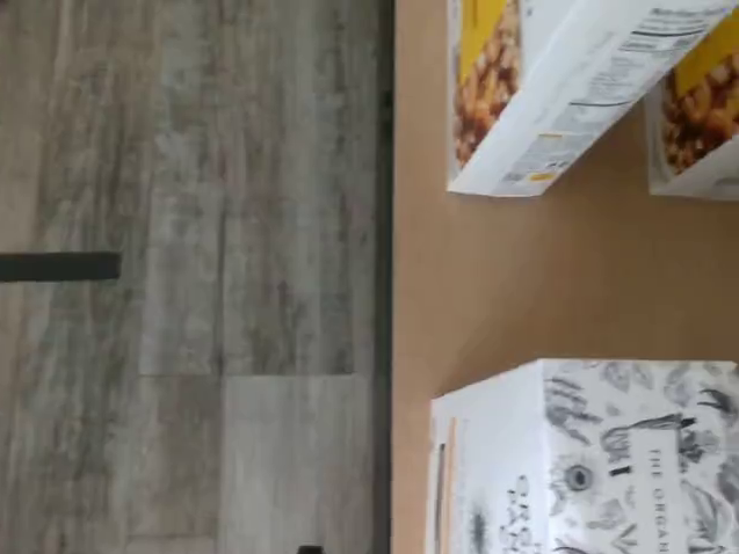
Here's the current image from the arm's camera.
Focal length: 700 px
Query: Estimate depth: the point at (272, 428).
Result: around 0.447 metres
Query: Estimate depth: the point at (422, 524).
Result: around 0.374 metres
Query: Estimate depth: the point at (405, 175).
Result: around 0.423 metres
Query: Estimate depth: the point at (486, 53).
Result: around 0.341 metres
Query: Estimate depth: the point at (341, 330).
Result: around 0.468 metres
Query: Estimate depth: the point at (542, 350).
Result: around 0.404 metres
